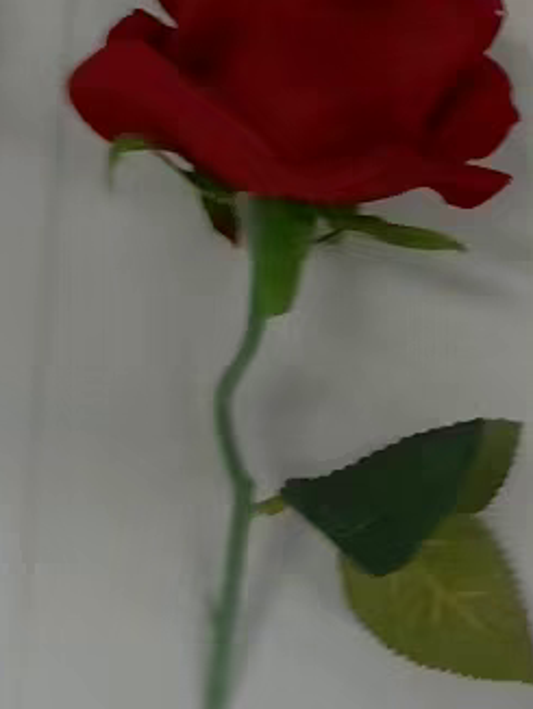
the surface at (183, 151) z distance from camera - 18 cm
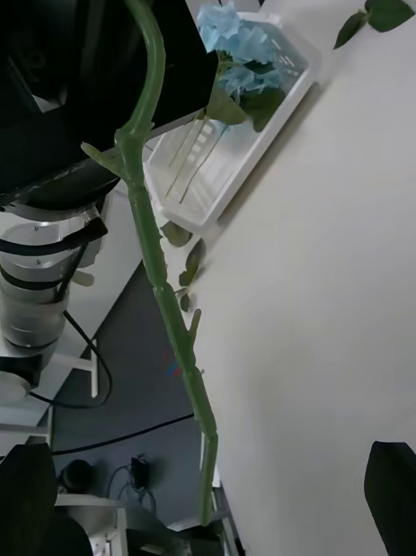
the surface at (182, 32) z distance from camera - 15 cm
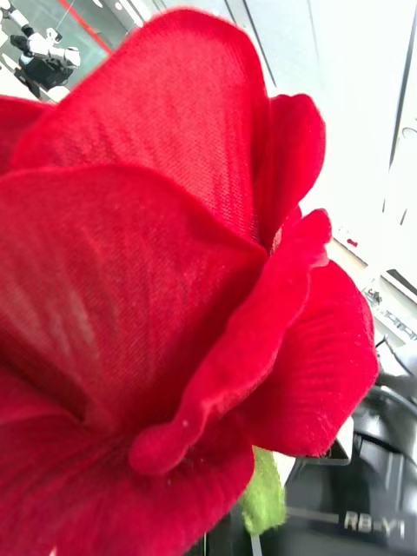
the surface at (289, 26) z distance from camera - 341 cm
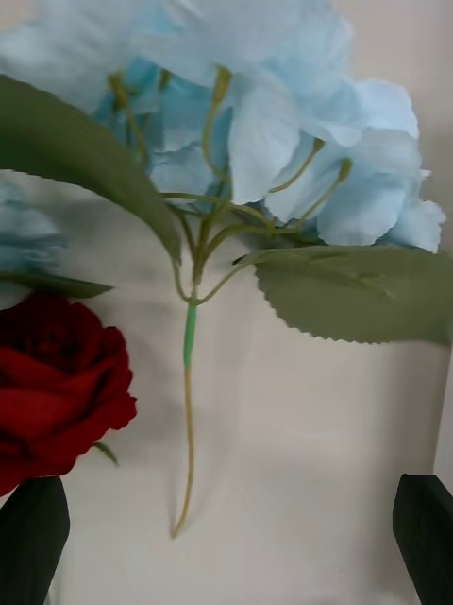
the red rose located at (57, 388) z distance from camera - 16 cm
